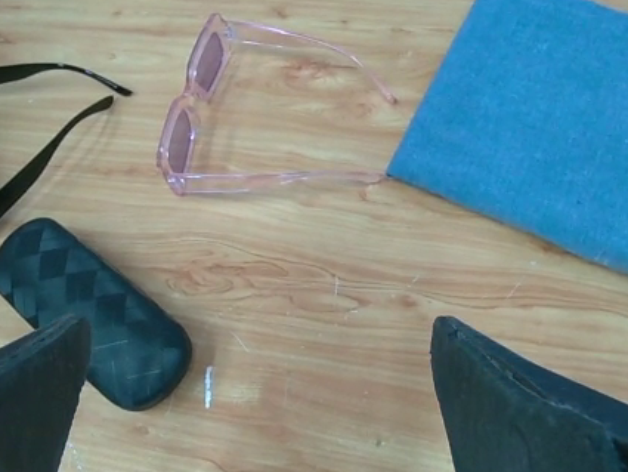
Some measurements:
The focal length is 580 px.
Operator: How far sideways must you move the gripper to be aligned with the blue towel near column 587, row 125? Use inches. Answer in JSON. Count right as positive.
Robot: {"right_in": 8.3}
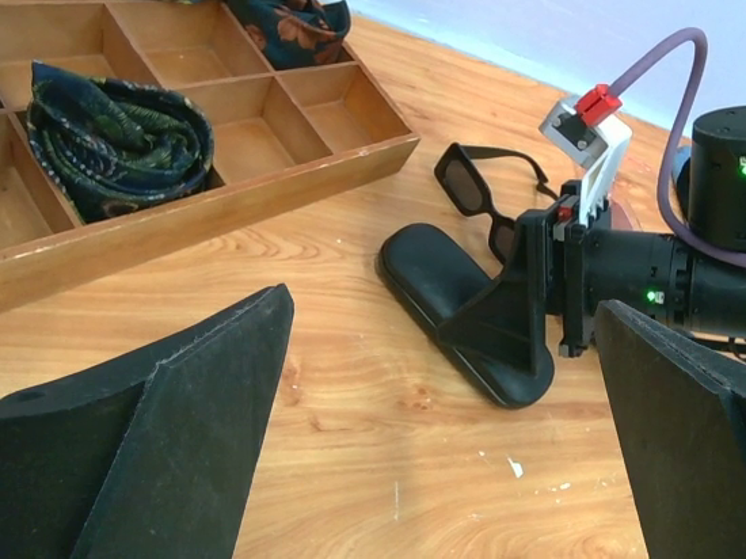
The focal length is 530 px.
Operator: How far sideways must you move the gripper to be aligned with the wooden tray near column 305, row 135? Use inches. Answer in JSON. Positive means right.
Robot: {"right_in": -4.2}
